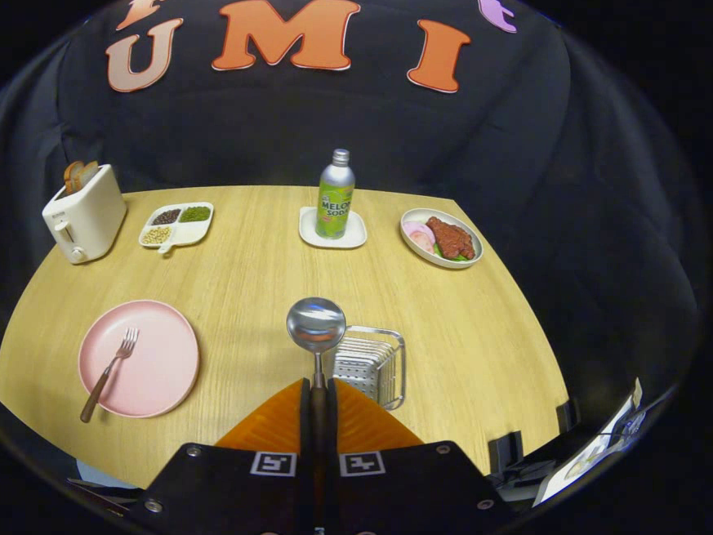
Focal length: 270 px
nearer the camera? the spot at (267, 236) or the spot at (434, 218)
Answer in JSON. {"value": "spot at (267, 236)"}
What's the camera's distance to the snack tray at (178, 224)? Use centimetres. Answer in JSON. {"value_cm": 46.5}
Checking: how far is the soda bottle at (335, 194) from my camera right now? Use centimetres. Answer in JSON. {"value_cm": 43.7}
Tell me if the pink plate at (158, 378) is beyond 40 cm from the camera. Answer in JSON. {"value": false}
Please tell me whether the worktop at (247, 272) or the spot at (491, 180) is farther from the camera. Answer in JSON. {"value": "spot at (491, 180)"}
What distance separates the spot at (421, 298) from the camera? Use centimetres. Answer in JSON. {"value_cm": 44.6}
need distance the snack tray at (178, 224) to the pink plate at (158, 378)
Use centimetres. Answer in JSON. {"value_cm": 37.0}
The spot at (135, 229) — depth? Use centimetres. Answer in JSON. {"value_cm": 45.3}
